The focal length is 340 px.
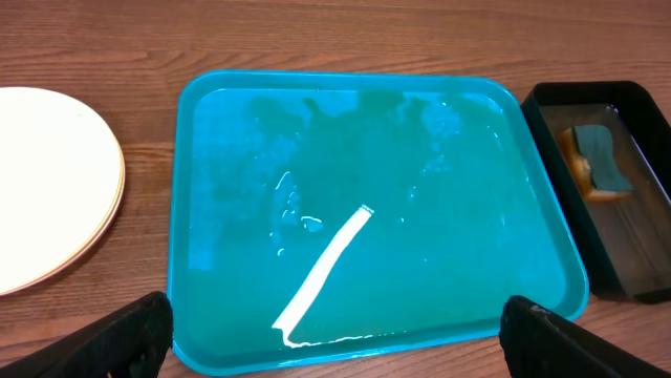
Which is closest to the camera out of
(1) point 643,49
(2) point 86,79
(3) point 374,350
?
(3) point 374,350

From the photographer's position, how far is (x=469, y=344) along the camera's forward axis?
31.9 cm

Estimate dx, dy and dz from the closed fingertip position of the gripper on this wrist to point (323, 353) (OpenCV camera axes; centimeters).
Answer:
(-1.0, 10.5, 19.3)

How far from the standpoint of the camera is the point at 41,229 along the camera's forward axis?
29.0 cm

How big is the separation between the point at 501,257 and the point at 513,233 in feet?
0.113

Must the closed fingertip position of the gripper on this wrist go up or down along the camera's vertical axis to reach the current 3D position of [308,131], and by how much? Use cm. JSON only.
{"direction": "up", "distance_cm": 9.8}

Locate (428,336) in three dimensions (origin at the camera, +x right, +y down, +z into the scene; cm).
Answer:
(8.5, 13.5, 31.3)

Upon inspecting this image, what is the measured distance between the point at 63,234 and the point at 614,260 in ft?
1.854

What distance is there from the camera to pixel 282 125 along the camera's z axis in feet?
1.237

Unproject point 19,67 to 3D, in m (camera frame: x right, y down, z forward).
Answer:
(-0.330, -0.127, 0.352)

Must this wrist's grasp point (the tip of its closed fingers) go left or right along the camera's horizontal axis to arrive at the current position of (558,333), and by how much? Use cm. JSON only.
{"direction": "right", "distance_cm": 4.9}

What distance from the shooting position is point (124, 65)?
0.376 m

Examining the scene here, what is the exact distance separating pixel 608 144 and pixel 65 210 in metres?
0.596

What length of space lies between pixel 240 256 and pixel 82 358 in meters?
0.256

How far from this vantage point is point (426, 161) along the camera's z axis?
1.290ft

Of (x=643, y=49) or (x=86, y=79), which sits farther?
(x=643, y=49)

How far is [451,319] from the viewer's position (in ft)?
1.066

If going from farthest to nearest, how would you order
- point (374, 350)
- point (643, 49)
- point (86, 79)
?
point (643, 49)
point (86, 79)
point (374, 350)

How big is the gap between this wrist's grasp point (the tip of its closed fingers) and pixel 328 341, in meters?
0.226

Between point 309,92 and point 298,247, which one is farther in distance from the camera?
point 309,92

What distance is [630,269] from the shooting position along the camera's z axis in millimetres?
386

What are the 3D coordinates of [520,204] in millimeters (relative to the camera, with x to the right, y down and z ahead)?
(214, 17, 394)

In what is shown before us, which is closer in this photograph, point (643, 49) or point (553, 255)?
point (553, 255)

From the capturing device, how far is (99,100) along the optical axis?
35.3cm

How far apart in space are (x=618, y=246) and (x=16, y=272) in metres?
0.603

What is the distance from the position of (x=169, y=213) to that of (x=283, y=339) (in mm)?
157

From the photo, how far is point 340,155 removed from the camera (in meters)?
0.375
